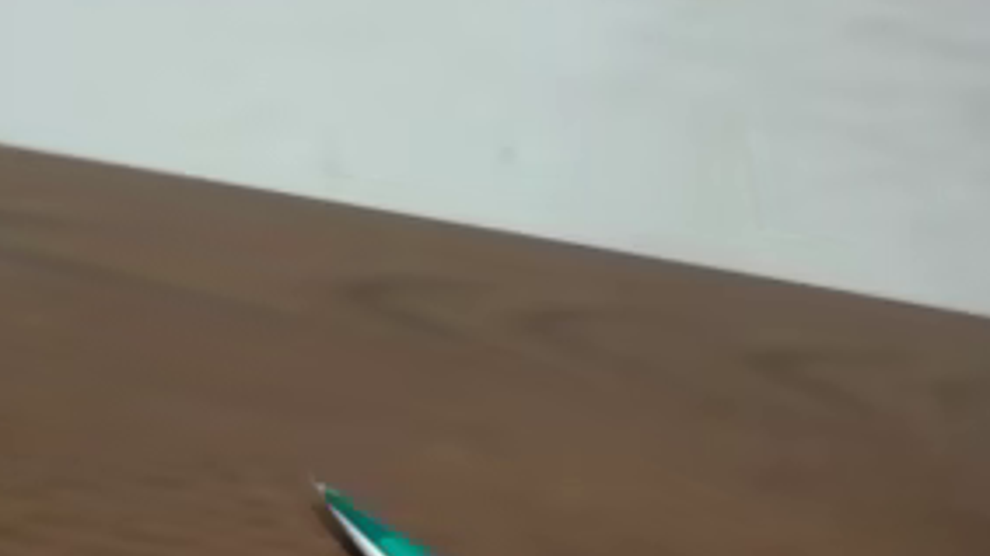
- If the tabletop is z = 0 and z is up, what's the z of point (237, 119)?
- 3.5 cm
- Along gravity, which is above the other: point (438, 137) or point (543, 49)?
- Point (543, 49)
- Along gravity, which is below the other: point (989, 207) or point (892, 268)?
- Point (892, 268)
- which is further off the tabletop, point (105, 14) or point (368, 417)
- Point (105, 14)
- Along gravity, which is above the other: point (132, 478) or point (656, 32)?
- Point (656, 32)
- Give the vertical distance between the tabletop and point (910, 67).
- 12.8 cm
